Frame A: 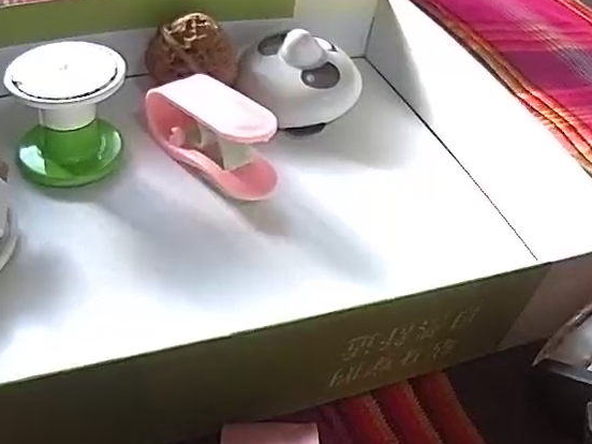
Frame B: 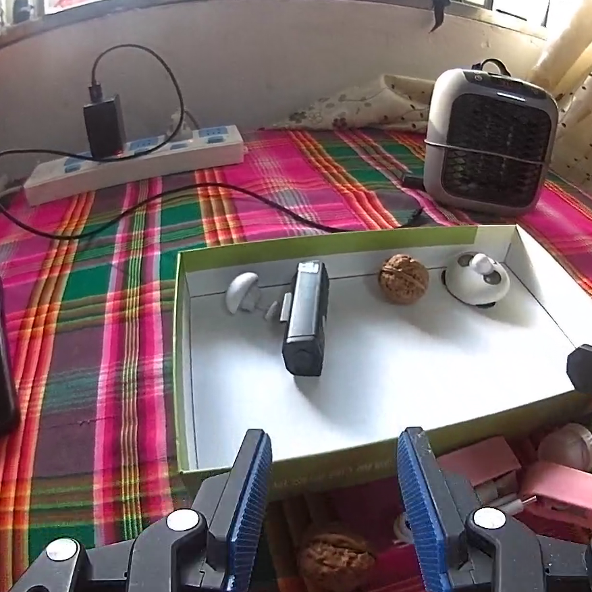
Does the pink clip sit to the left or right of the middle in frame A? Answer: left
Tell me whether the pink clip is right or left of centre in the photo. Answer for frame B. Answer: right
